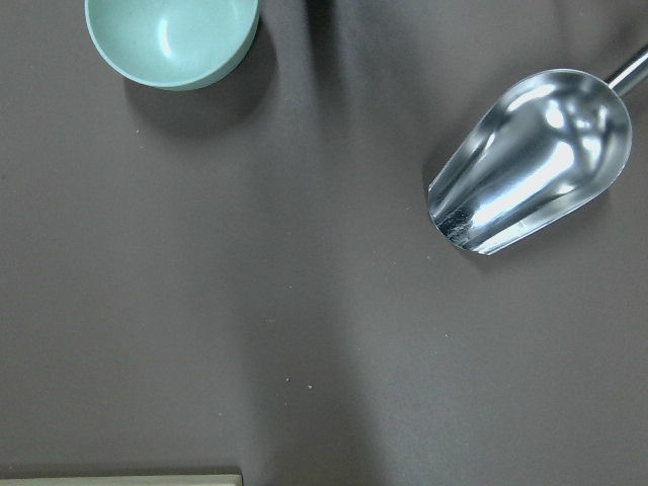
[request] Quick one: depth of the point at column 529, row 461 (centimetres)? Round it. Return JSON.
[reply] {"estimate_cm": 36}
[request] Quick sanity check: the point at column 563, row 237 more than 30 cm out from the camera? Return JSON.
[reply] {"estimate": true}
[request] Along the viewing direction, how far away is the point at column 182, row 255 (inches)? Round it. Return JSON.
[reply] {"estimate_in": 16}
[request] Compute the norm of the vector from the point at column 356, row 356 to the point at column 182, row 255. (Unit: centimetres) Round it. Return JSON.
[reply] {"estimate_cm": 17}
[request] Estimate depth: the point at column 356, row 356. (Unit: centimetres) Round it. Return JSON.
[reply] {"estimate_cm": 38}
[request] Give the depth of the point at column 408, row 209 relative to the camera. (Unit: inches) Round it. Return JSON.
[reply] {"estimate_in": 15}
